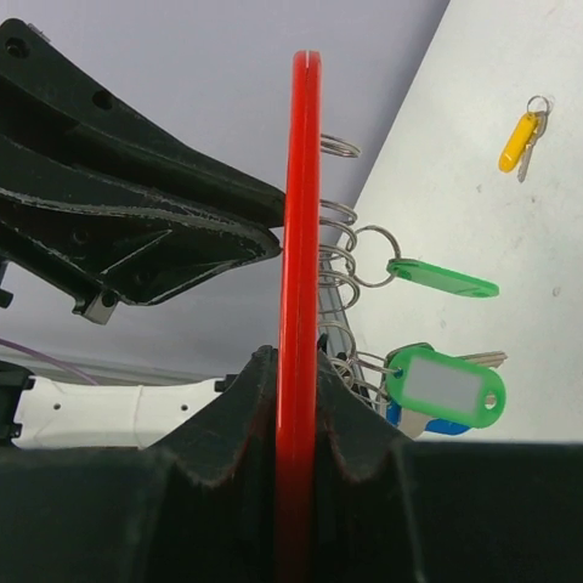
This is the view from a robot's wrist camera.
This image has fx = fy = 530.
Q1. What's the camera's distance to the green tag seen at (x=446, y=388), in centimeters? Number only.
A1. 18.1

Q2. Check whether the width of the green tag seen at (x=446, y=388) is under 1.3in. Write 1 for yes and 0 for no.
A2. 1

